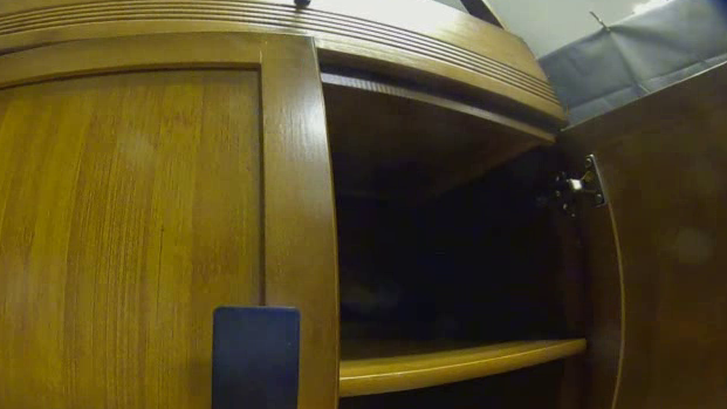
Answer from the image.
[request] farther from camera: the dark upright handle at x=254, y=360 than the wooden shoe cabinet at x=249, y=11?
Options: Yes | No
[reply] No
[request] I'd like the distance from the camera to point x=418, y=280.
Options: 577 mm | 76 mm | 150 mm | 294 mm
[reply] 577 mm
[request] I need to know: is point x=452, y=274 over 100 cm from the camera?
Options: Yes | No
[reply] No
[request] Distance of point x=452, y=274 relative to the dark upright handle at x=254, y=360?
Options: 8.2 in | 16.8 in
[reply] 16.8 in
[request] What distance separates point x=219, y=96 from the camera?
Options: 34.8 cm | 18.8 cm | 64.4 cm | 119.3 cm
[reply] 18.8 cm
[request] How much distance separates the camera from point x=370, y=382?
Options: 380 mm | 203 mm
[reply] 203 mm
